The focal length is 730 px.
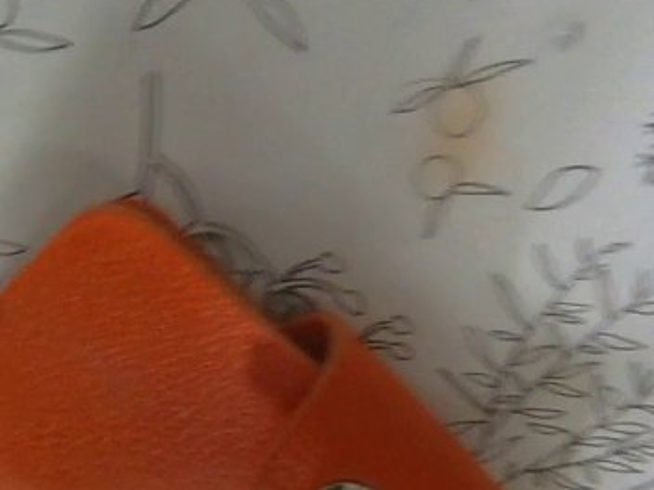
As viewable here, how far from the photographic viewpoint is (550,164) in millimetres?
98

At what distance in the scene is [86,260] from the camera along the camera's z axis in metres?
0.093

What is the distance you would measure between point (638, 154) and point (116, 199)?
0.071 meters

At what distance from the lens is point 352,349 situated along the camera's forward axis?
0.095 meters

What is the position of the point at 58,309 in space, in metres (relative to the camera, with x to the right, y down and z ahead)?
(-0.036, 0.009, 0.095)

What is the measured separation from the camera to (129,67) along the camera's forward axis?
3.78 inches

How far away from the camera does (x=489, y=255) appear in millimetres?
102

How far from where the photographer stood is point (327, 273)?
104mm

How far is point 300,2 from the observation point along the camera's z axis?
0.093m

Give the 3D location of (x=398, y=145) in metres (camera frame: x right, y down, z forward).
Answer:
(0.009, -0.013, 0.098)

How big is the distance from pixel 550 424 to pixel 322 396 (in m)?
0.038

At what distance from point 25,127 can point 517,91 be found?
66mm

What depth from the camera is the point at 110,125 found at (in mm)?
98

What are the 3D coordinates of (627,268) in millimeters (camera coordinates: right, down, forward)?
(41, 3, 102)

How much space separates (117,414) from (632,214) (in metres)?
0.075

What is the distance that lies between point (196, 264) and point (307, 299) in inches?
0.75

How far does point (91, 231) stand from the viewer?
0.092 meters

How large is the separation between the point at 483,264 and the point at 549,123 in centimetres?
2.1
